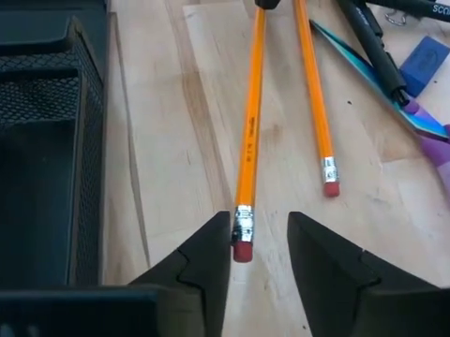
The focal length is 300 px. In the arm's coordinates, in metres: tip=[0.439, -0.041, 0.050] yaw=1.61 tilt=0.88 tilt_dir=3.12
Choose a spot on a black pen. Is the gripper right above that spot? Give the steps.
Black pen: pixel (363, 22)
Where the gripper would land: (249, 252)
Error right in the image ~ 0.078 m
Error up in the image ~ 0.147 m
Image right, in the arm's axes = (cos(yaw), sin(yaw)) = (cos(1.61), sin(1.61)) = (-0.039, 0.999)
Image up, in the arm's axes = (-sin(yaw), cos(yaw)) = (-0.999, -0.039)
Move = error right * image right + error up * image up = 0.078 * (-0.039, 0.999) + 0.147 * (-0.999, -0.039) = (-0.150, 0.072) m
New position = tip + move = (0.439, -0.041) + (-0.150, 0.072) = (0.289, 0.031) m
Length of the move = sqrt((-0.150)**2 + 0.072**2) = 0.166 m
Lined up (within 0.02 m)? 0.166 >= 0.02, so no
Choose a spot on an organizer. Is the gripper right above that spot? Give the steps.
Organizer: pixel (17, 92)
Where the gripper would land: (249, 252)
Error right in the image ~ -0.111 m
Error up in the image ~ 0.063 m
Image right, in the arm's axes = (cos(yaw), sin(yaw)) = (cos(1.61), sin(1.61)) = (-0.039, 0.999)
Image up, in the arm's axes = (-sin(yaw), cos(yaw)) = (-0.999, -0.039)
Move = error right * image right + error up * image up = -0.111 * (-0.039, 0.999) + 0.063 * (-0.999, -0.039) = (-0.059, -0.113) m
New position = tip + move = (0.439, -0.041) + (-0.059, -0.113) = (0.380, -0.154) m
Length of the move = sqrt((-0.059)**2 + (-0.113)**2) = 0.127 m
Lined up (within 0.02 m)? 0.127 >= 0.02, so no
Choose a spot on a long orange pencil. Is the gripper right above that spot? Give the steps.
Long orange pencil: pixel (317, 98)
Where the gripper would land: (249, 252)
Error right in the image ~ 0.041 m
Error up in the image ~ 0.088 m
Image right, in the arm's axes = (cos(yaw), sin(yaw)) = (cos(1.61), sin(1.61)) = (-0.039, 0.999)
Image up, in the arm's axes = (-sin(yaw), cos(yaw)) = (-0.999, -0.039)
Move = error right * image right + error up * image up = 0.041 * (-0.039, 0.999) + 0.088 * (-0.999, -0.039) = (-0.090, 0.038) m
New position = tip + move = (0.439, -0.041) + (-0.090, 0.038) = (0.349, -0.003) m
Length of the move = sqrt((-0.090)**2 + 0.038**2) = 0.098 m
Lined up (within 0.02 m)? 0.098 >= 0.02, so no
